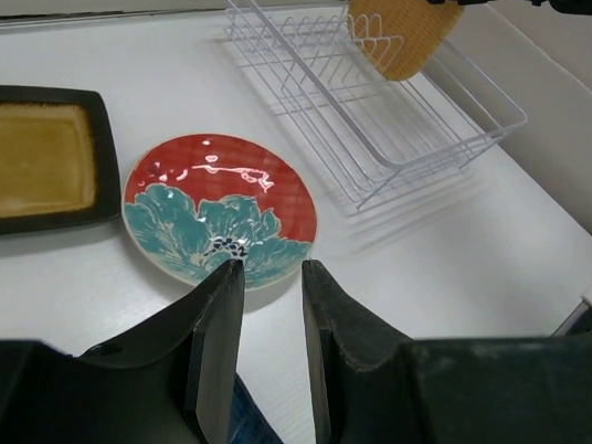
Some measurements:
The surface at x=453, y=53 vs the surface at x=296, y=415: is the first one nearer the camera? No
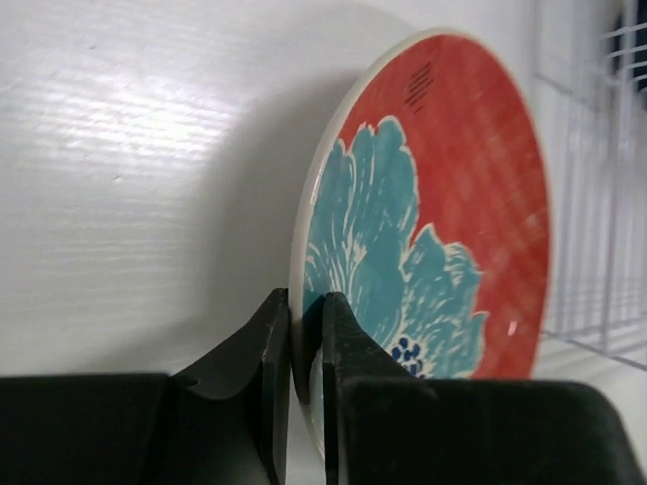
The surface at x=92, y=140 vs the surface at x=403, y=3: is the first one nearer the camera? Yes
